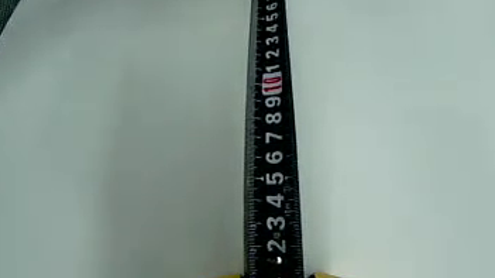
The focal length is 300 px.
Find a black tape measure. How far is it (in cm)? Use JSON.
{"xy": [274, 266], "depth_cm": 11.1}
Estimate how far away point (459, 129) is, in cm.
15.3
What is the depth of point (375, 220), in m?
0.136
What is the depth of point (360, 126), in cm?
15.4
